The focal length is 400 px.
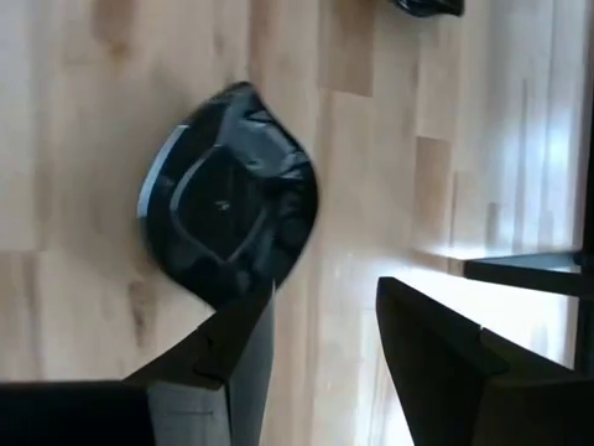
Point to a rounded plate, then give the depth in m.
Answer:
[228,192], 0.190 m

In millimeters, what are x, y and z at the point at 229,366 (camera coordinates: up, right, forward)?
(-22, -10, 62)

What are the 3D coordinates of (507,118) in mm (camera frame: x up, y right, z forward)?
(89, 180, 344)

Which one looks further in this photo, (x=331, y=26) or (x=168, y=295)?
(x=331, y=26)

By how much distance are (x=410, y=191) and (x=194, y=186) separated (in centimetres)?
16.1

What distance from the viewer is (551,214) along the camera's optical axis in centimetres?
39.4

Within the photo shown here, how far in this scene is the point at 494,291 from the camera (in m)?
0.35

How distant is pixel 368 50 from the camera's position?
9.92 inches

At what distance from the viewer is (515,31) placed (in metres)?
0.34

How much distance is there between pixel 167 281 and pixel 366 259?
129mm

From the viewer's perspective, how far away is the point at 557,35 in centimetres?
37.9

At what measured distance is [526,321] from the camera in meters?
0.38

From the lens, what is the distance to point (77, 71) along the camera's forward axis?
0.17 m

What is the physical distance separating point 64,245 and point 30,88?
64mm

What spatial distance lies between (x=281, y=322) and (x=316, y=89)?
0.14 metres

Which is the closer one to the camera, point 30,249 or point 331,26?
point 30,249

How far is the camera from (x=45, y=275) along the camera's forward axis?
0.16 m

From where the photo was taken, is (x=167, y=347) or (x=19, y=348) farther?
(x=167, y=347)
